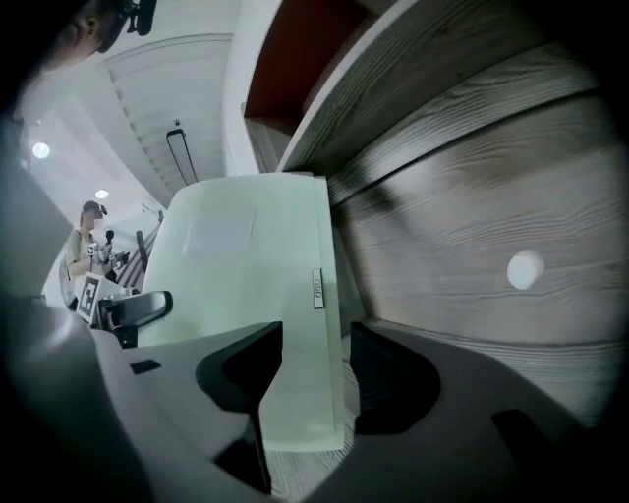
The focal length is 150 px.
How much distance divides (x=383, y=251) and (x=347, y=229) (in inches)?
3.61

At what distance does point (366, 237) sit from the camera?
0.905ft

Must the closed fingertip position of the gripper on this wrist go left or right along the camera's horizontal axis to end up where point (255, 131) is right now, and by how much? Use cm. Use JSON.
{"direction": "left", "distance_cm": 12.4}

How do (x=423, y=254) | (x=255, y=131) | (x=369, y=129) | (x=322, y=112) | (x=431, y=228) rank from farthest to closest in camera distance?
1. (x=255, y=131)
2. (x=423, y=254)
3. (x=431, y=228)
4. (x=369, y=129)
5. (x=322, y=112)

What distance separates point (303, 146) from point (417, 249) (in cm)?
21.2

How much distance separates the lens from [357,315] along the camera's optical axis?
0.322 meters

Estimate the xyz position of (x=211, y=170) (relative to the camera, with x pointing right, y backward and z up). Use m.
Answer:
(-1.852, -2.172, 1.439)

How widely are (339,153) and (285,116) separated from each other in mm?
236

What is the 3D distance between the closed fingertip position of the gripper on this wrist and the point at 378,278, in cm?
22.2

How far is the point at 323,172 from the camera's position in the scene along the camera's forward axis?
24.3 centimetres

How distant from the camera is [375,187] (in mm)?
221

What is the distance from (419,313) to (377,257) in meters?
0.130

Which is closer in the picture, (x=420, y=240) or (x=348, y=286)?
(x=420, y=240)

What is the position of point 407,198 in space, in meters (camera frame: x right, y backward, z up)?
(0.133, -0.186, 0.073)

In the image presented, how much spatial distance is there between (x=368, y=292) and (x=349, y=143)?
0.946ft

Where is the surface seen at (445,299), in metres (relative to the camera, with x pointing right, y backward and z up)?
(0.201, -0.178, -0.075)

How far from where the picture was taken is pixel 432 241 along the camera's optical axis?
0.176 m

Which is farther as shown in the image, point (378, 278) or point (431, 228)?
point (378, 278)

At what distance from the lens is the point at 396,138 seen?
5.97 inches

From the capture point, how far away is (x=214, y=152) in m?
1.841

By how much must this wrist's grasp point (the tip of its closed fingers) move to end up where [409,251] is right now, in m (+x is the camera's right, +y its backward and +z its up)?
(0.156, -0.105, 0.052)

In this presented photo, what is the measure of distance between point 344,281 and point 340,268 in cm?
3.0

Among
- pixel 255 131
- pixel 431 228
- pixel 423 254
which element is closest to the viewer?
pixel 431 228

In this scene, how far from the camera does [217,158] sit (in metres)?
1.994

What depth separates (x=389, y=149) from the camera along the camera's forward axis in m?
0.167

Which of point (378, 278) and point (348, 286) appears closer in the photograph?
point (378, 278)

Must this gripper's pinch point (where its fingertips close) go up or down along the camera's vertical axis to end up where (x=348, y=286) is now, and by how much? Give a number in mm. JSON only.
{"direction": "down", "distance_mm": 27}
